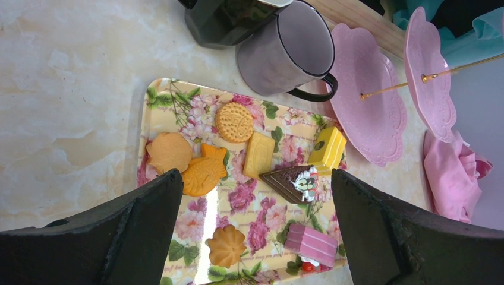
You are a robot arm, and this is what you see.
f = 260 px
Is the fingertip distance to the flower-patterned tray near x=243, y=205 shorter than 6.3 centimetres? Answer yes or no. no
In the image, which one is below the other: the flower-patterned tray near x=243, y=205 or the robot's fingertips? the flower-patterned tray near x=243, y=205
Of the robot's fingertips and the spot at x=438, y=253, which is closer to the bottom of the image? the spot at x=438, y=253
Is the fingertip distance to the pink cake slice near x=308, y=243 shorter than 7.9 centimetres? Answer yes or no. no
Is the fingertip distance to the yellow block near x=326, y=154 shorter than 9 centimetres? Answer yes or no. no
